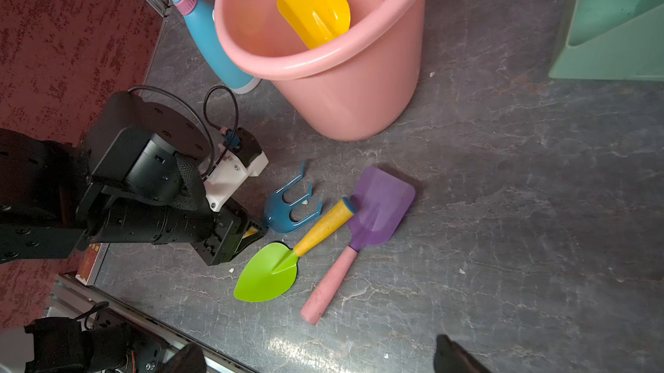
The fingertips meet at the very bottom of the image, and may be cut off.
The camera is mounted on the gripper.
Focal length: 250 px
In the wrist camera, up or down from the end effector centerline, how far is the yellow scoop? Measure in centimeters. Up 15.7 cm
Forward distance along the approach axis, fingertips to the yellow scoop? Measure in centimeters. 32.9 cm
Estimate how far the yellow scoop sits to the left or right of the gripper tips. Measure in centimeters. Right 0.1 cm
